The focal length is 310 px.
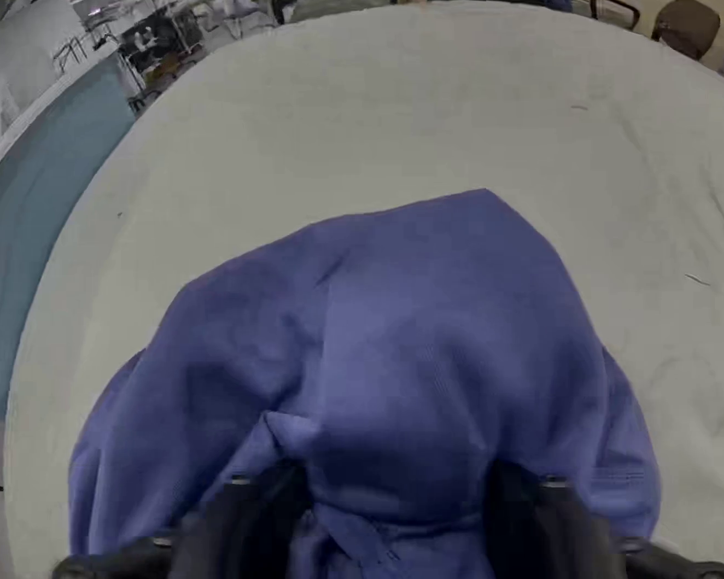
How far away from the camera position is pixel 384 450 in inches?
4.35

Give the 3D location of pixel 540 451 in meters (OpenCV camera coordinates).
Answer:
(0.075, 0.068, 0.104)

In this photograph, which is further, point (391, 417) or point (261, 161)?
point (261, 161)

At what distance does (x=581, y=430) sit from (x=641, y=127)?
308 millimetres

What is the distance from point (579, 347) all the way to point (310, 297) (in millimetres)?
127

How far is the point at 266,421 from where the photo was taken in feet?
0.425

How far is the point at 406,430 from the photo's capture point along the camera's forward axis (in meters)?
0.109

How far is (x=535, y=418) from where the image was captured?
108 millimetres

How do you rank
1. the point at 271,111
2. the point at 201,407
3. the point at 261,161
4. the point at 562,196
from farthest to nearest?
the point at 271,111 → the point at 261,161 → the point at 562,196 → the point at 201,407

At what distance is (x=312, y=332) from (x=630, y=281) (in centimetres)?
17.1

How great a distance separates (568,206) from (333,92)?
25.0 centimetres

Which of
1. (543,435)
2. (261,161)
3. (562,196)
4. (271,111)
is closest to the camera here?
(543,435)

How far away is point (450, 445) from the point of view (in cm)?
10.8

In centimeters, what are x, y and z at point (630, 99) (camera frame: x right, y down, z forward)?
(30.0, -24.1, 22.9)

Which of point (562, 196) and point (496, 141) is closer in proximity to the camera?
point (562, 196)

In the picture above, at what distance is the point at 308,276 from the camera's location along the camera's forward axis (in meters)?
0.151

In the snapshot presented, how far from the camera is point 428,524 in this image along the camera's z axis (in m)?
0.108

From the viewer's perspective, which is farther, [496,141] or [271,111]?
[271,111]

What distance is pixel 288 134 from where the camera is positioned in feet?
0.819

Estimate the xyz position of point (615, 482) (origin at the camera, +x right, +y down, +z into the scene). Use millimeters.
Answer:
(117, 88, 91)

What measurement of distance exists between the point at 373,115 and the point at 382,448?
0.812ft

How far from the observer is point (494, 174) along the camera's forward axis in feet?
0.593

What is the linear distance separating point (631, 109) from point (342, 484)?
429mm
